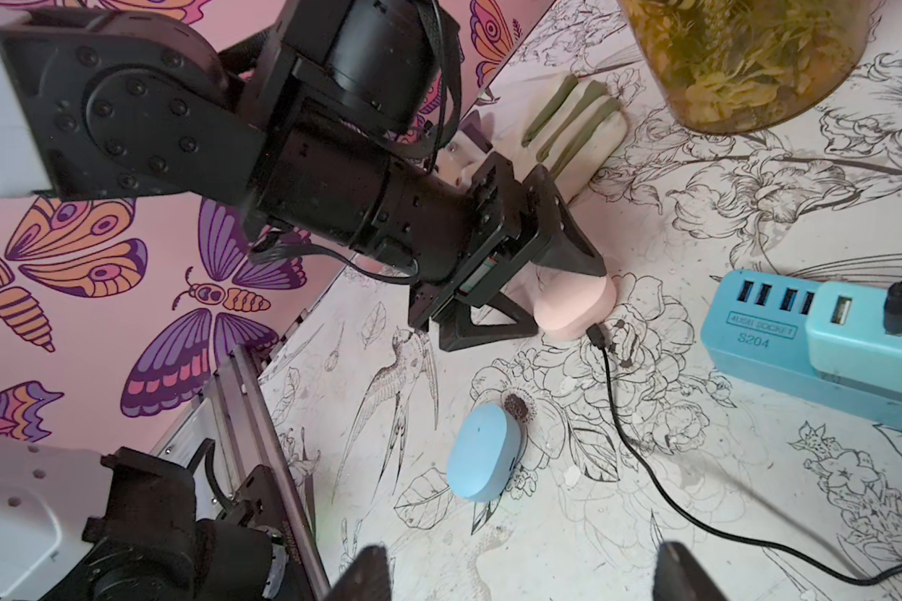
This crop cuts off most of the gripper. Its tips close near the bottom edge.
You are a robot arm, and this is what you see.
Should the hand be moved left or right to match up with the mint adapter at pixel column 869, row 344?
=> With respect to the fingers, the mint adapter at pixel column 869, row 344 is located on the right.
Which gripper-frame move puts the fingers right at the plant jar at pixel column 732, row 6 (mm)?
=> From the current fingertip position, the plant jar at pixel column 732, row 6 is reached by moving 125 millimetres to the right, 102 millimetres up and 273 millimetres forward.
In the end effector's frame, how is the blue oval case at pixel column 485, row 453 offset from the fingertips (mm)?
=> The fingertips will meet the blue oval case at pixel column 485, row 453 after a gripper-frame move of 24 millimetres to the left, 137 millimetres down and 176 millimetres forward.
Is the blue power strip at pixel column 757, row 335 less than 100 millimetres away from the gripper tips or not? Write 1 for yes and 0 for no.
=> 0
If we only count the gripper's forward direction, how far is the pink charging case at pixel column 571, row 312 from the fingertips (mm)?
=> Moving straight along its axis, the tool tip reaches the level of the pink charging case at pixel column 571, row 312 after 229 millimetres.
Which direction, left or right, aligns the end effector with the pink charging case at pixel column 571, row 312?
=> Compared with the jaws, the pink charging case at pixel column 571, row 312 is off to the right.
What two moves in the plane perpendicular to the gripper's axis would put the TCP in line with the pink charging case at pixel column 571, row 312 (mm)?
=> To center the pink charging case at pixel column 571, row 312 on the tool axis, the gripper moves 33 millimetres to the right and 69 millimetres down.
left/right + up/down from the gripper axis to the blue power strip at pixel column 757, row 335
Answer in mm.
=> In the gripper's own frame, pointing the fingers straight at the blue power strip at pixel column 757, row 335 calls for a shift of 121 millimetres to the right and 42 millimetres down.
